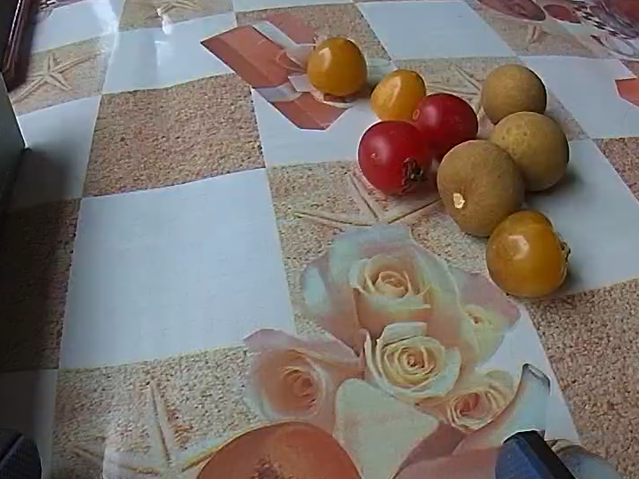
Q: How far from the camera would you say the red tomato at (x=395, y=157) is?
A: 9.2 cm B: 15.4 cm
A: B
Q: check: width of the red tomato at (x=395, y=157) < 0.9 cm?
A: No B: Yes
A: A
